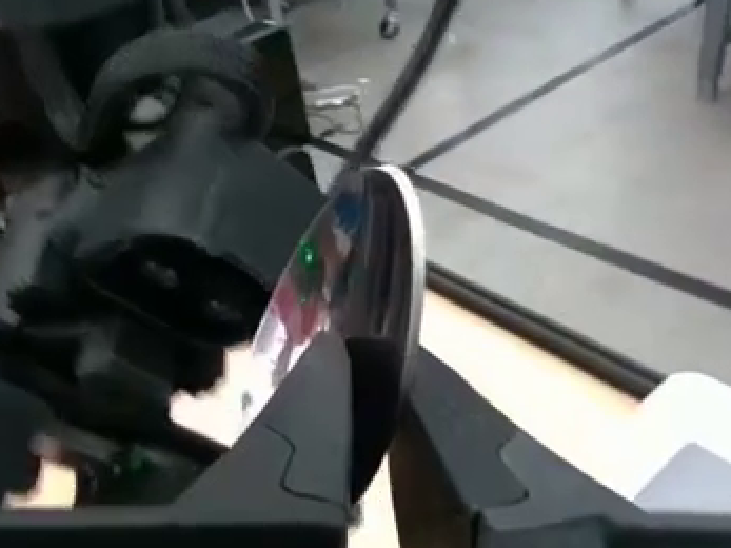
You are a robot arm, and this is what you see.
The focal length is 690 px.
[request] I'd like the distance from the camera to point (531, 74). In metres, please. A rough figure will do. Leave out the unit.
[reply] 3.25
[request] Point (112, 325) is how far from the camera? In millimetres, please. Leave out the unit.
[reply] 154
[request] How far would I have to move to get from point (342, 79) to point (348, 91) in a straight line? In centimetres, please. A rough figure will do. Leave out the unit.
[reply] 22
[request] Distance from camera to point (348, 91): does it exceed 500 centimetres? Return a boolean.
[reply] False
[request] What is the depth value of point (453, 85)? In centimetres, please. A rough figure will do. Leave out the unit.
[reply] 328
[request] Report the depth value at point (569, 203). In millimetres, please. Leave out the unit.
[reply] 2354
